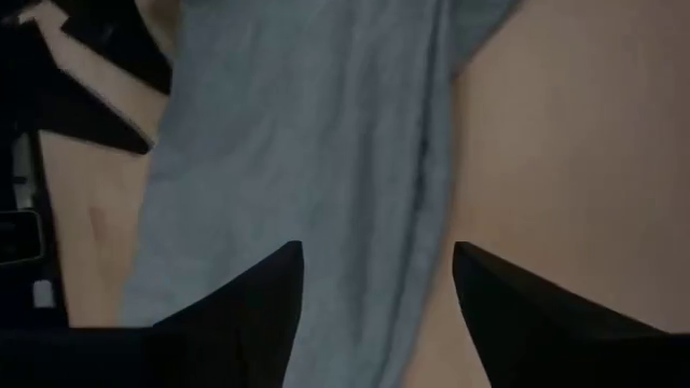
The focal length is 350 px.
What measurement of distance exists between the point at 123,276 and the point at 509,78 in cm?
30.4

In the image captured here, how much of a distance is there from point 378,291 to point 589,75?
0.444 feet

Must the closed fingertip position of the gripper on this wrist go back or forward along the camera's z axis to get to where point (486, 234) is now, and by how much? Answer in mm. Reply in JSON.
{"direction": "forward", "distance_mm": 52}

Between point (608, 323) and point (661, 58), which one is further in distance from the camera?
point (661, 58)

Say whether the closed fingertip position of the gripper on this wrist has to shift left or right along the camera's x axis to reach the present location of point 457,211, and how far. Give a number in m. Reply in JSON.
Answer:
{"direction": "right", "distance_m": 0.042}

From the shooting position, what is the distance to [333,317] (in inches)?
7.70

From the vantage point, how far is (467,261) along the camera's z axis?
0.094 metres

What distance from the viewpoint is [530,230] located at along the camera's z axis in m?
0.153

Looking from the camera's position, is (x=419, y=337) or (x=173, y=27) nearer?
(x=419, y=337)

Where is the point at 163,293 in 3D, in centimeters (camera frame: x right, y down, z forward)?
(-13.6, 7.3, 25.8)

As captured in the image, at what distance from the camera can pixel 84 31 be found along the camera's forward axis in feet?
0.682

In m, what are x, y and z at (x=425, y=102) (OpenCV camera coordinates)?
(0.038, -0.045, 0.169)

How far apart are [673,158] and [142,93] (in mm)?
311

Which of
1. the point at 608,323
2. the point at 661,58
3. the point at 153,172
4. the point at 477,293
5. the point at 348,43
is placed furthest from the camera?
the point at 153,172

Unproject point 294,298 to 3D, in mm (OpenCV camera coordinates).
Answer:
(-14, 27, 92)

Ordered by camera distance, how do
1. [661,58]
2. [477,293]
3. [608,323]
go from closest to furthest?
[608,323] < [477,293] < [661,58]

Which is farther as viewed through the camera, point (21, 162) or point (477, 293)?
point (21, 162)

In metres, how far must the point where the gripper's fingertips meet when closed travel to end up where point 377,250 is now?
0.074

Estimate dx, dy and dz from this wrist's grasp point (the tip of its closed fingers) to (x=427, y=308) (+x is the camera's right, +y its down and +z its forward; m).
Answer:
(0.030, 0.038, 0.065)

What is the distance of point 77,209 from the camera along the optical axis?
303 mm

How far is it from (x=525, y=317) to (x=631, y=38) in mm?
132

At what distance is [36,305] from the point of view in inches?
11.88

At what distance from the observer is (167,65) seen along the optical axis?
225 mm

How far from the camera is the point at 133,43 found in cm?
21.4

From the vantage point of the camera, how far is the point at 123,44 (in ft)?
0.702

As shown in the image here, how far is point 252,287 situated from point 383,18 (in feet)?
0.510

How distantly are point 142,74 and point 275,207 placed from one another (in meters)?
0.125
